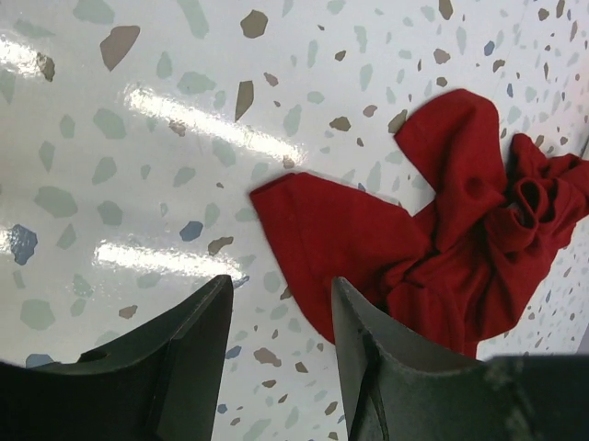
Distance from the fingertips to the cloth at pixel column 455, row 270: 24 centimetres.
